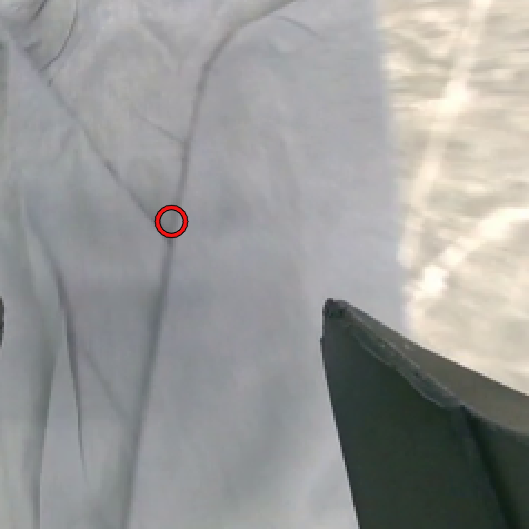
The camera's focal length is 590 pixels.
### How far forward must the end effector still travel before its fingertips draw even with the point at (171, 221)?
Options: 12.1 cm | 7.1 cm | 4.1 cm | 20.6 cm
12.1 cm

